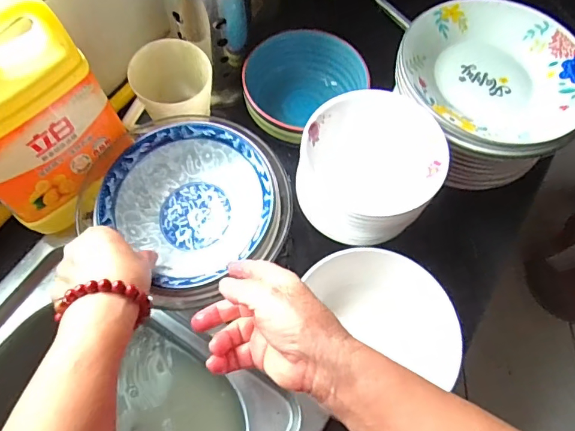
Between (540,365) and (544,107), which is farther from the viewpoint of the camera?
(540,365)

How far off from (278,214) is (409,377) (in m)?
0.219

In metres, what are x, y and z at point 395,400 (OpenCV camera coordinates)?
(0.068, 0.117, 0.290)

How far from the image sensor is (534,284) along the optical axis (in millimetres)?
1226

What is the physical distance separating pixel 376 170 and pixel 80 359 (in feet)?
1.022

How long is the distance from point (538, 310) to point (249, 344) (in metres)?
1.088

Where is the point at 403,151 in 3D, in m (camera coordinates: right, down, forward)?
(0.116, -0.064, 0.449)

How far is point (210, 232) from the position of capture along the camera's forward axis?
19.32 inches

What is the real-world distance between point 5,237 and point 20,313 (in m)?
0.087

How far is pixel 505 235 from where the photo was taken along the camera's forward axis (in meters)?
0.533

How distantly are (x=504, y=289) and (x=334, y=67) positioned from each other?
0.906 m

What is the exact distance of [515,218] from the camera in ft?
1.740

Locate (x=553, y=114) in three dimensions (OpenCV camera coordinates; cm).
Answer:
(26.9, -10.2, 45.8)

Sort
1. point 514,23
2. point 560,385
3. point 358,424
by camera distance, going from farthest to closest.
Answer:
point 560,385 > point 514,23 > point 358,424

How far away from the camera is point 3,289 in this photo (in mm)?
491

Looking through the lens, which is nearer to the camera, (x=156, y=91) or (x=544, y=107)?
(x=544, y=107)

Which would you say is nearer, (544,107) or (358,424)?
(358,424)

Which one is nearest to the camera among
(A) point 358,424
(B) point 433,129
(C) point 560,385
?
(A) point 358,424

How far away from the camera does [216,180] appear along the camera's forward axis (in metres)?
0.509

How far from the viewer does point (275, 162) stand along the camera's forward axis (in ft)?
1.563

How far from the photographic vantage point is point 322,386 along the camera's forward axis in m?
0.304

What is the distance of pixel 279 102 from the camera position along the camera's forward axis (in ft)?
1.914

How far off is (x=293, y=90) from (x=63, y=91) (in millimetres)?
279
